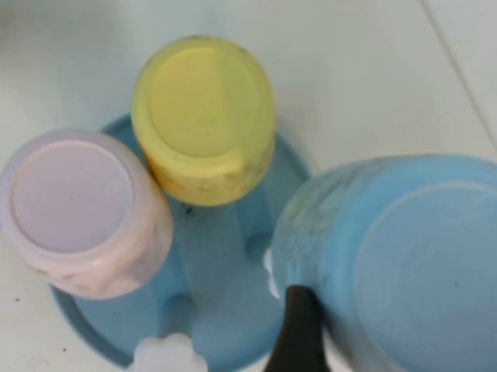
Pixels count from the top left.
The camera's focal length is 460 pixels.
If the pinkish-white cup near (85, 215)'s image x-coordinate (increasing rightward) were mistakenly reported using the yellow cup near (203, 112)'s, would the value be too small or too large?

Too large.

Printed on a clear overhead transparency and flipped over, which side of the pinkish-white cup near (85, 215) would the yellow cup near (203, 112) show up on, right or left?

Left.

